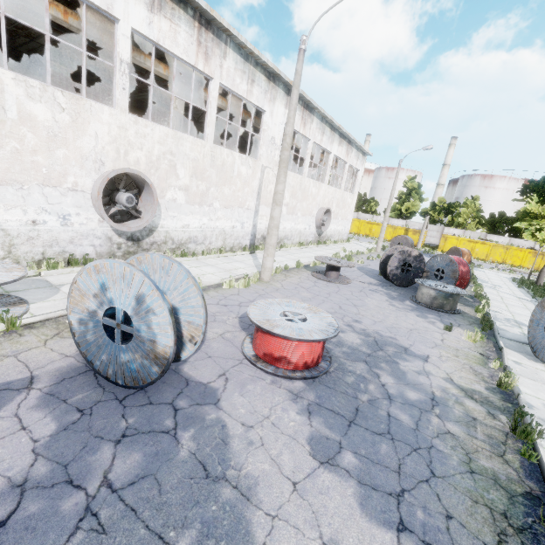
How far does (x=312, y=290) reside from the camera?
37.8ft

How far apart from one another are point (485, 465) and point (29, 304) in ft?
30.9

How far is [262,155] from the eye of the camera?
1633 centimetres

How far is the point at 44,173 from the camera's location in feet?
27.6

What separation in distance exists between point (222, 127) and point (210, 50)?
19.7m

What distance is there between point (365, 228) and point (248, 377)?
4394cm

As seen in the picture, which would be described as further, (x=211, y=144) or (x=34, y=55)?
(x=34, y=55)

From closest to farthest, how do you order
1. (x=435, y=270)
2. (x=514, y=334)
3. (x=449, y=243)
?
(x=514, y=334)
(x=435, y=270)
(x=449, y=243)

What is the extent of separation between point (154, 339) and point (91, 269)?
1.45m

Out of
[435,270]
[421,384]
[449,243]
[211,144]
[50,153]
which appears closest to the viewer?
[421,384]

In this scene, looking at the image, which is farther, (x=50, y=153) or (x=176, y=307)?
(x=50, y=153)

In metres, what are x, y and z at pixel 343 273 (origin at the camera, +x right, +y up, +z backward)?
(4.00, -0.06, -15.64)

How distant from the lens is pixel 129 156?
1027 centimetres

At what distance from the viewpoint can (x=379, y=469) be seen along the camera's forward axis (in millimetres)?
3830

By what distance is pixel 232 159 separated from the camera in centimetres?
1450

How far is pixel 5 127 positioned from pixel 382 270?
15.7m

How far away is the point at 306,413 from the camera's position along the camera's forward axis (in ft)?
15.2

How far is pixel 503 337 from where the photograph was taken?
382 inches

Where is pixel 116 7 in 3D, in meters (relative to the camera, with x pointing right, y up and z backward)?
(-4.87, 8.29, -8.73)

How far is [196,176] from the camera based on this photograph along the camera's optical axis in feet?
42.4

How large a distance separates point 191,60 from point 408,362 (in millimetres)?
13329

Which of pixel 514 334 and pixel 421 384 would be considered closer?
pixel 421 384

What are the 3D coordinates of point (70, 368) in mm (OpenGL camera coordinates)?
(-3439, -1625, -4803)
